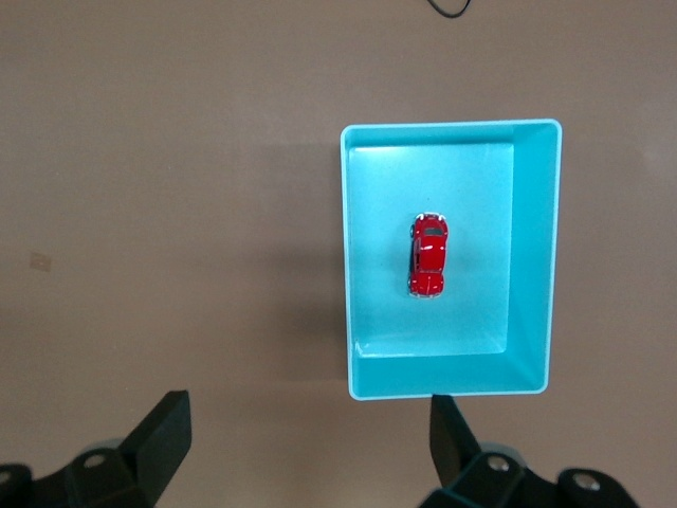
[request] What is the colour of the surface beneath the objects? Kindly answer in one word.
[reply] Brown
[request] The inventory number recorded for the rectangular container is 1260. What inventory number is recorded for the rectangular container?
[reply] The inventory number recorded for the rectangular container is 1260.
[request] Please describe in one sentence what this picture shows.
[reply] The picture shows, from above, a small red toy car inside a light blue rectangular tray on a plain brown surface, with two black gripper fingers at the lower edge.
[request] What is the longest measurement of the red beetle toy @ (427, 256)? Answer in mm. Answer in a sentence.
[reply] The longest side of the red beetle toy @ (427, 256) is approximately 112 mm.
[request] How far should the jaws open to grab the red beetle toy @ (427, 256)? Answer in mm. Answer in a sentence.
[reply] From the image, the width of the red beetle toy @ (427, 256) is estimated at 45 mm.
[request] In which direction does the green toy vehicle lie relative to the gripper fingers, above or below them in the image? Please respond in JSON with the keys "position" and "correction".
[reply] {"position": "above", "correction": "The toy vehicle is red, not green."}
